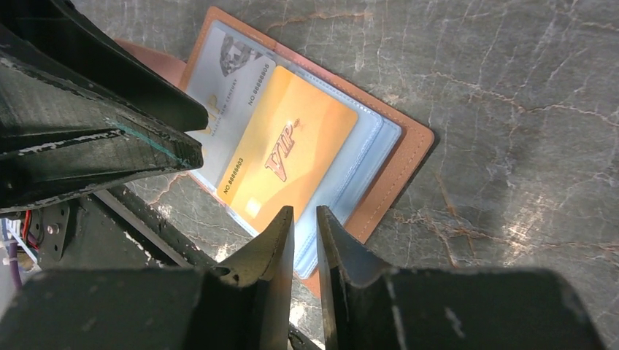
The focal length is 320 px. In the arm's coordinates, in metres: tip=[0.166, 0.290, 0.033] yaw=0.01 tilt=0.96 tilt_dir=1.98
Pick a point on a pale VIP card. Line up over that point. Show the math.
Pale VIP card: pixel (233, 71)
Going straight down, the gripper lands at: (327, 206)
Offset right in the image ≈ -0.058 m
Offset up in the image ≈ 0.080 m
Image right, in the arm's axes = (cos(yaw), sin(yaw)) = (cos(0.01), sin(0.01)) = (1.000, 0.010)
Image up, in the arm's axes = (-sin(yaw), cos(yaw)) = (-0.010, 1.000)
Move = offset right × image right + offset up × image up = -0.058 × (1.000, 0.010) + 0.080 × (-0.010, 1.000) = (-0.059, 0.079) m
Goal = tip + move = (0.166, 0.290) + (-0.059, 0.079) = (0.107, 0.369) m
Distance to move = √((-0.059)² + 0.079²) = 0.099 m
Lined up already (within 0.02 m)? 0.099 ≥ 0.02, so no
